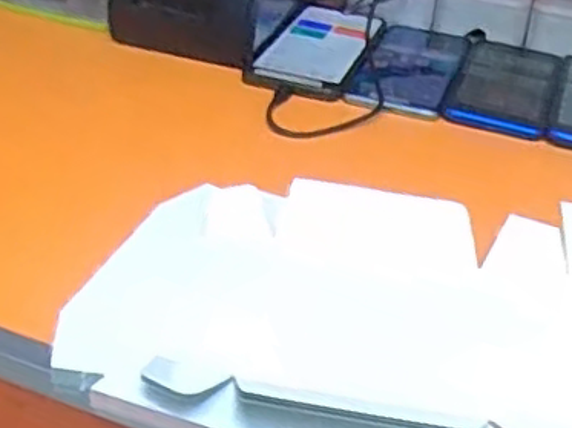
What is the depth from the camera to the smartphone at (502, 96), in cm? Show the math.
Opposite edges: (452, 82), (552, 106)
Physical span across the line of sight ≈ 8.2 cm
Span in the image = √((552 - 452)² + (106 - 82)²) = 103 px
Focal length ≈ 870 px
Distance from the camera = focal length · physical span / span in the image = 870 · 8.2 / 103 = 69.3 cm
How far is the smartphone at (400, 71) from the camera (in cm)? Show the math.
Opposite edges: (345, 98), (469, 42)
Physical span across the line of sight ≈ 11.1 cm
Span in the image = √((469 - 345)² + (98 - 42)²) = 136 px
Distance from the camera = focal length · physical span / span in the image = 870 · 11.1 / 136 = 71.0 cm
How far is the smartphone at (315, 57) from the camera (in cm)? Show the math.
Opposite edges: (246, 78), (384, 24)
Physical span across the line of sight ≈ 12.4 cm
Span in the image = √((384 - 246)² + (78 - 24)²) = 148 px
Distance from the camera = focal length · physical span / span in the image = 870 · 12.4 / 148 = 72.9 cm
